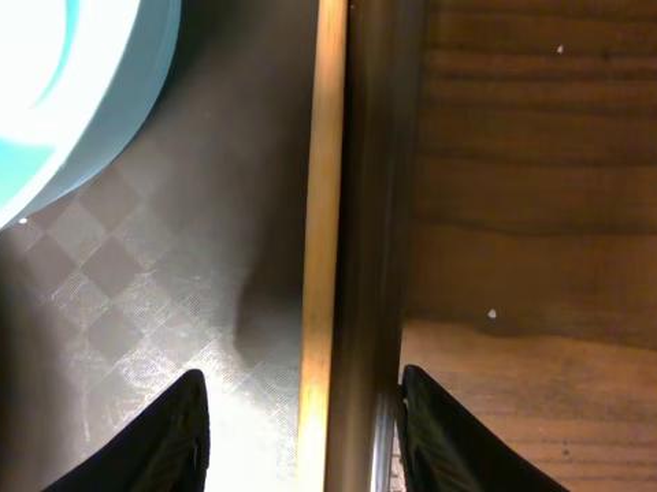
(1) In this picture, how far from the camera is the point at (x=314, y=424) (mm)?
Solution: 113 millimetres
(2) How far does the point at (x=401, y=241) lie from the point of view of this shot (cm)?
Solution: 11.1 centimetres
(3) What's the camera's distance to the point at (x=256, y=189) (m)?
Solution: 0.106 metres
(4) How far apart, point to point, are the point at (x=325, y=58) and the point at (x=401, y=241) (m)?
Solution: 0.046 metres
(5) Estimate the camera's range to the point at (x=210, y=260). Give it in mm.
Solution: 109 millimetres
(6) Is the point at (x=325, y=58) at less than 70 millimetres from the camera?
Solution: no
